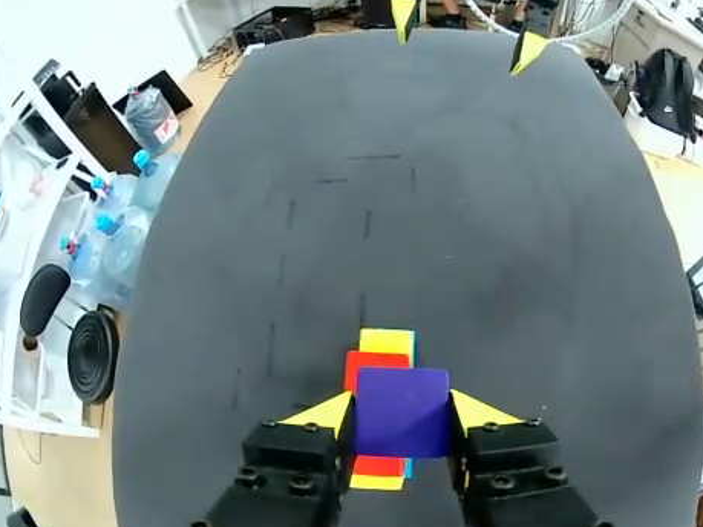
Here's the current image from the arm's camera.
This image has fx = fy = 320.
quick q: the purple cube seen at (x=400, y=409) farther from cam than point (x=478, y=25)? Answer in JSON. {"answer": false}
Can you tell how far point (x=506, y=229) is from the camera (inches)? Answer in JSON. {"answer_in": 11.5}
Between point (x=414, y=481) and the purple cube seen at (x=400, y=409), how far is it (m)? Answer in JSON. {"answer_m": 0.180}
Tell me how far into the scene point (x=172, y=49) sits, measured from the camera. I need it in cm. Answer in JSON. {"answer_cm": 187.8}
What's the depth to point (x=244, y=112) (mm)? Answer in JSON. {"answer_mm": 448}
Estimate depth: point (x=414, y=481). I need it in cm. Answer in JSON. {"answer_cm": 21.4}
